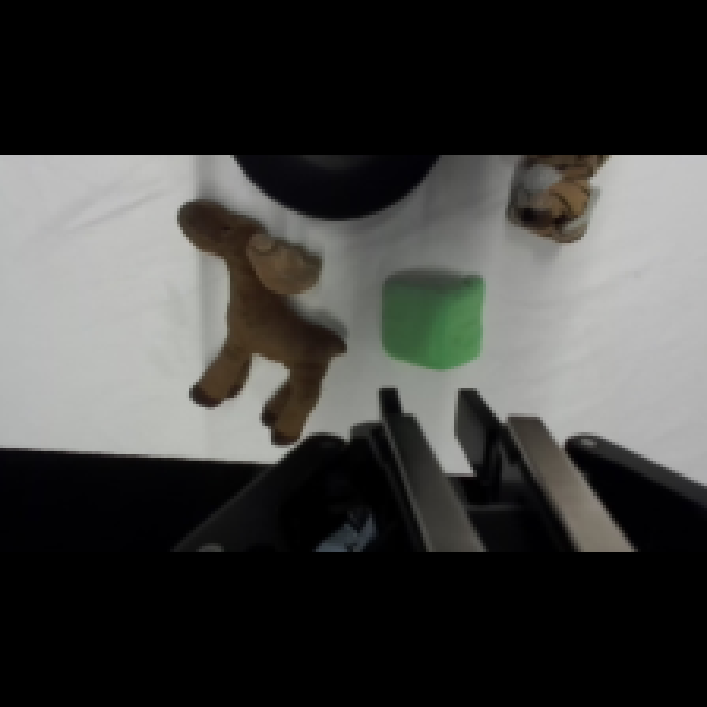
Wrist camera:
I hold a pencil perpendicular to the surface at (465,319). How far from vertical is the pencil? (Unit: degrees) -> 35
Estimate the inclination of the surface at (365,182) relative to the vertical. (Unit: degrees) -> 33
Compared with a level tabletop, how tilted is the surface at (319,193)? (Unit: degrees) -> 60
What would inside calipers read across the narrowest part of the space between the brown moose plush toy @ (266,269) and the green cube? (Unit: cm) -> 3.8
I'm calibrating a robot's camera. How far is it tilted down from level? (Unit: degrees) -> 70
